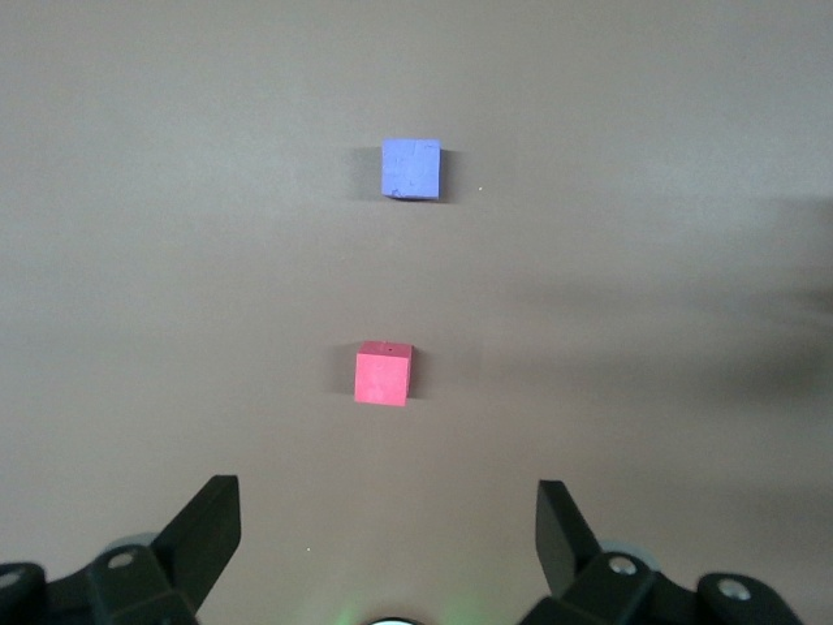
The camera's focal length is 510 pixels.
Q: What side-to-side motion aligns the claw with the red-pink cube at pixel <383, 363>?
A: left by 0.033 meters
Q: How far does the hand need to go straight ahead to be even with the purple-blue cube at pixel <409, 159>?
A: about 0.390 meters
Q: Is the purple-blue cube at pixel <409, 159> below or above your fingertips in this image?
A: above
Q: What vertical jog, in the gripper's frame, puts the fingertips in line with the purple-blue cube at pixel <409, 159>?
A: up by 0.197 meters
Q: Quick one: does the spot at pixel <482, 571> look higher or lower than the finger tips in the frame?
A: lower
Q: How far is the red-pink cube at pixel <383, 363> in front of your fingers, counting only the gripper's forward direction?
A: about 0.414 meters
